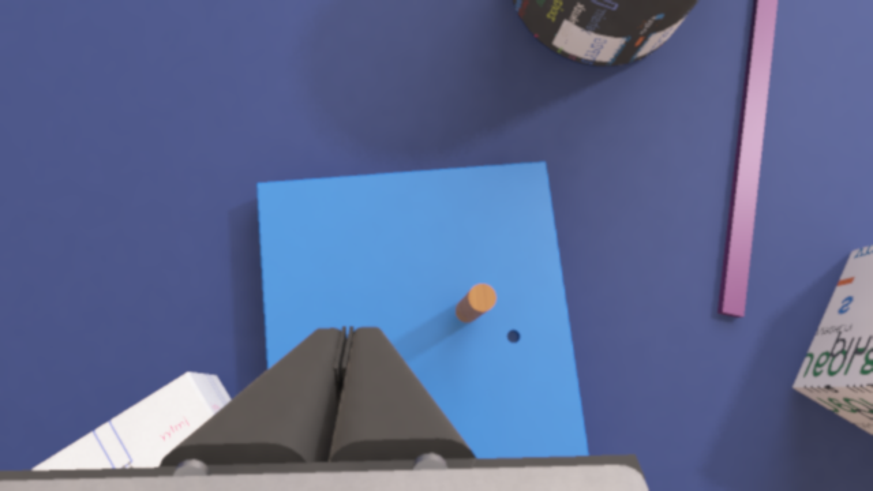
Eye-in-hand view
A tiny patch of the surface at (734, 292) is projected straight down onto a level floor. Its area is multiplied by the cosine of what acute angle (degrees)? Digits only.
0

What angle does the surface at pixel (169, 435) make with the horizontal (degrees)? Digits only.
0

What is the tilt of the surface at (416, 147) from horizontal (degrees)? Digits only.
0

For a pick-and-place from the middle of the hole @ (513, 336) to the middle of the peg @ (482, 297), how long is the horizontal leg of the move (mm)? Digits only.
19

